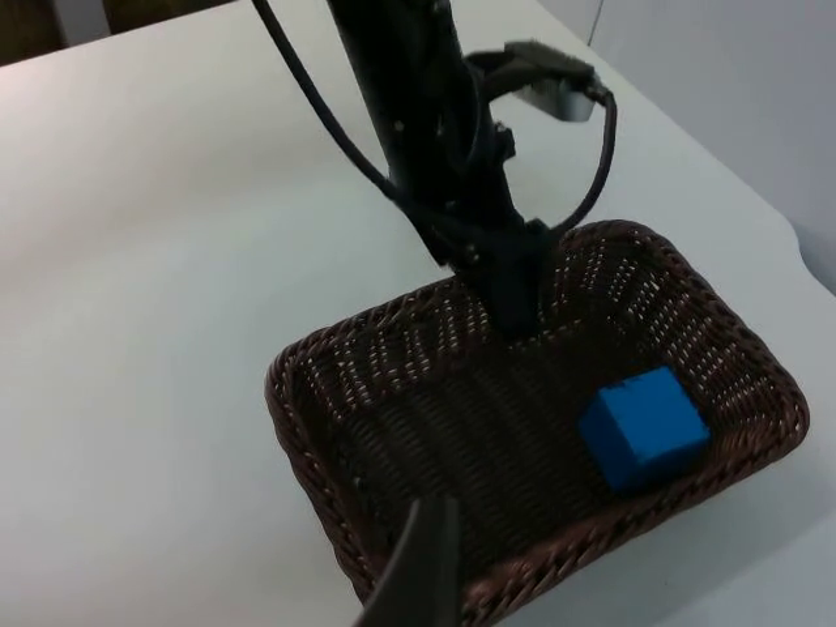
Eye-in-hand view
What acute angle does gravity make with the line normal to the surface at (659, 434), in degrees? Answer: 4°
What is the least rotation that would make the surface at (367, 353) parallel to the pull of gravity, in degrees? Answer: 18°
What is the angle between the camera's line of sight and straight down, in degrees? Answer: 37°
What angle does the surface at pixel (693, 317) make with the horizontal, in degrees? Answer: 74°
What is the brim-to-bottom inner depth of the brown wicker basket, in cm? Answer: 6 centimetres
